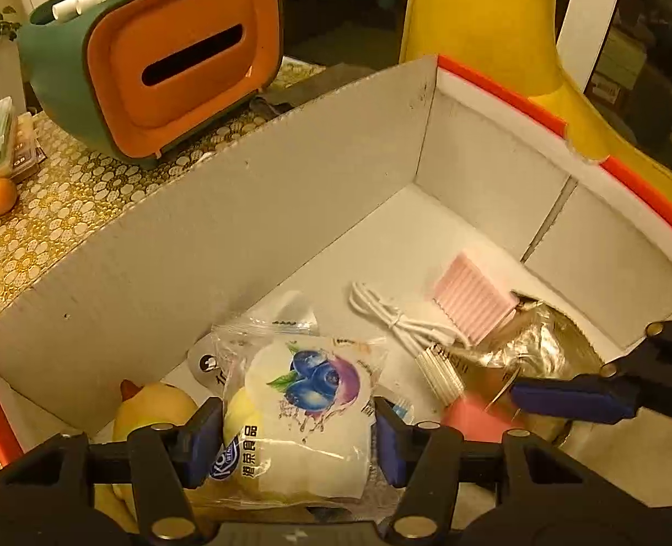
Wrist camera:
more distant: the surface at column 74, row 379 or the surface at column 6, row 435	The surface at column 74, row 379
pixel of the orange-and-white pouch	Not found
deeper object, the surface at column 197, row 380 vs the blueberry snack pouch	The surface at column 197, row 380
